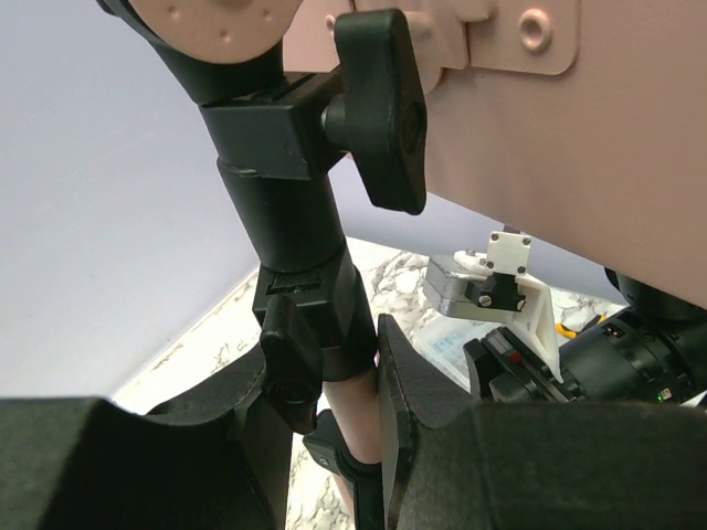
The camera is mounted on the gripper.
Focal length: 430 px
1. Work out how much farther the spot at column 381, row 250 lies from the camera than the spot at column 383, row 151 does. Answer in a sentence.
Seen from the camera, the spot at column 381, row 250 lies further off than the spot at column 383, row 151 by about 72.3 cm.
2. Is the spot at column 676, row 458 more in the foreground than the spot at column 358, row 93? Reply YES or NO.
YES
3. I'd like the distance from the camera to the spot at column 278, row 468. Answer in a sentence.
The distance between the lens and the spot at column 278, row 468 is 9.6 cm.
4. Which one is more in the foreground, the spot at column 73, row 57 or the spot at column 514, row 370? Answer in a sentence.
Between the spot at column 73, row 57 and the spot at column 514, row 370, the one that comes first in depth is the spot at column 514, row 370.
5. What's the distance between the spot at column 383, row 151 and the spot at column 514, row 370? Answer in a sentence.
The distance from the spot at column 383, row 151 to the spot at column 514, row 370 is 17.8 cm.
